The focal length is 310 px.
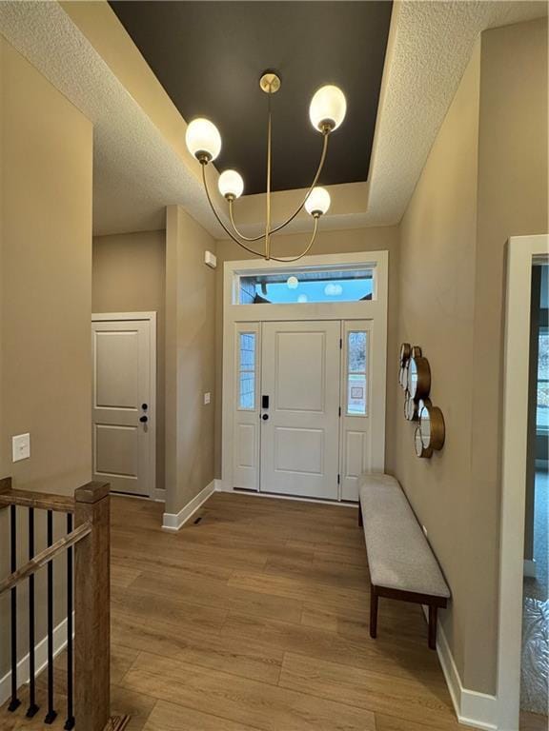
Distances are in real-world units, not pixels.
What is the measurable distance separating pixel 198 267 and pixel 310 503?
111 inches

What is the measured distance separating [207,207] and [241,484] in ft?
9.74

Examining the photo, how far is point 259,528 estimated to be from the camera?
9.32ft

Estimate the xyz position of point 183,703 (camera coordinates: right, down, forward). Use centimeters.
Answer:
(-41, 152, 138)

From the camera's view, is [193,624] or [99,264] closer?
[193,624]

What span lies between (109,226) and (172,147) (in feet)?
5.22

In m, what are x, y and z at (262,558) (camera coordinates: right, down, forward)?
(-0.09, 1.52, 2.42)

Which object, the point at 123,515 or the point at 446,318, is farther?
the point at 123,515

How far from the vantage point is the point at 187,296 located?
3000mm

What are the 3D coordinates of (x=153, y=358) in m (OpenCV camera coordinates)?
(-1.32, -0.08, 3.36)

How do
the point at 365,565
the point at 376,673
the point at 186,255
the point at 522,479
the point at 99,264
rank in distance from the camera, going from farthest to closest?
1. the point at 99,264
2. the point at 186,255
3. the point at 365,565
4. the point at 376,673
5. the point at 522,479

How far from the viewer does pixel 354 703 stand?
1.39 m

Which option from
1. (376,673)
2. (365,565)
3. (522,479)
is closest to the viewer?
(522,479)

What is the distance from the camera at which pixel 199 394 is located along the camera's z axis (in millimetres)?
3312

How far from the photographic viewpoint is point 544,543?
2.56 metres

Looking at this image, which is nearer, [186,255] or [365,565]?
[365,565]

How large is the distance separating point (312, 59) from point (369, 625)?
10.8ft

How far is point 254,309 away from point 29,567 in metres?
2.88

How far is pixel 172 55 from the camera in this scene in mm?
1756

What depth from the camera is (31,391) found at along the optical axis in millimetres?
1525

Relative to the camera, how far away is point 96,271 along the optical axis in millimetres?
3490

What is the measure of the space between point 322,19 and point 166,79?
39.1 inches

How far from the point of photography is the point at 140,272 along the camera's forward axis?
3.39 metres
